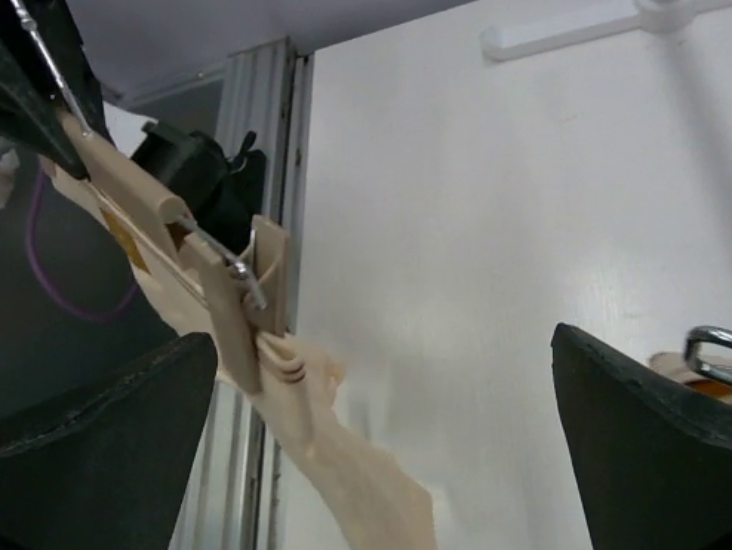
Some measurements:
<question>Using depth, how far is pixel x=52, y=20 from pixel x=669, y=304? (Unit: mm) Roughly is fine. Tell me briefly.</question>
<answer>Around 446 mm.</answer>
<question>So how far is pixel x=574, y=264 from pixel x=390, y=334? (Unit: mm) Roughly is fine. Answer in a sentence.</question>
<answer>It's about 173 mm.</answer>
<question>What is the distance between pixel x=380, y=174 and pixel x=20, y=528, measured point to point? (Unit: mm) Roughly is fine. Tell me briefly.</question>
<answer>Just about 564 mm.</answer>
<question>Determine whether pixel x=52, y=20 is located at a distance greater than 400 mm from the camera. Reply YES or NO.</question>
<answer>NO</answer>
